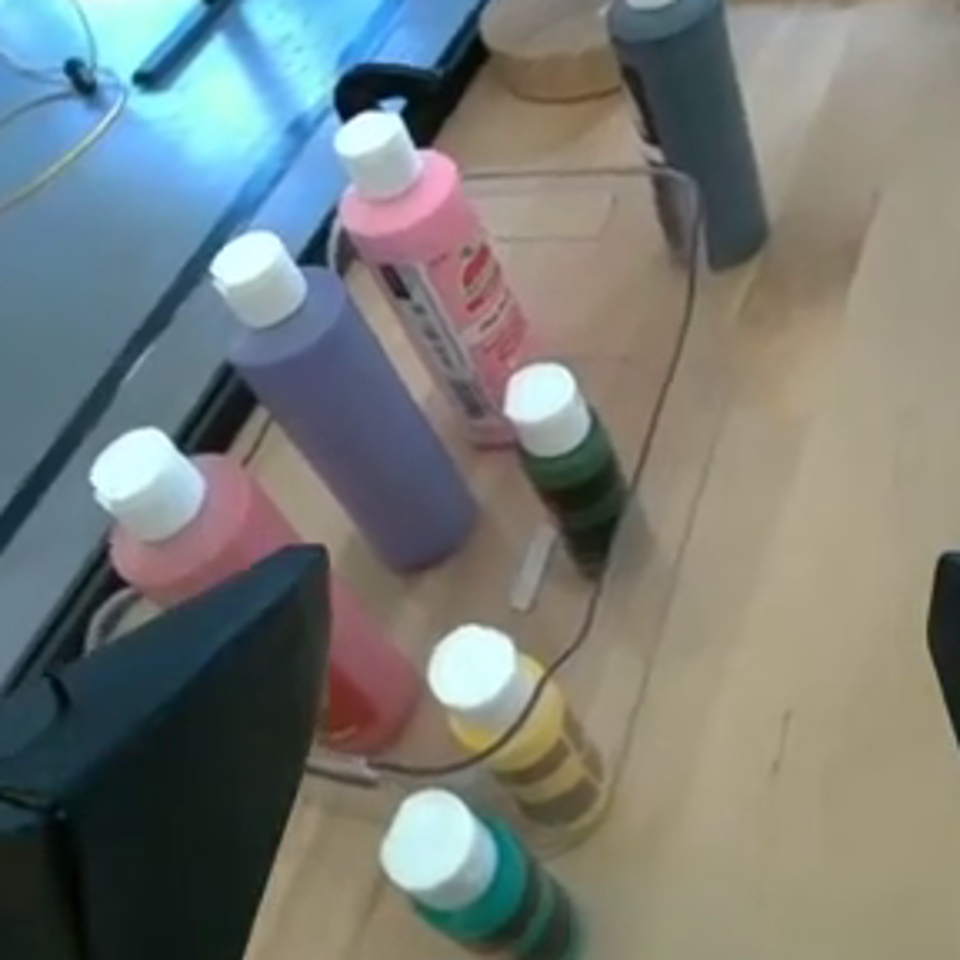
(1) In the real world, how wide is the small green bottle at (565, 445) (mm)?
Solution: It measures about 31mm.
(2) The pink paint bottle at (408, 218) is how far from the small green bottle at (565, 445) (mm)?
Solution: Roughly 105mm in a straight line.
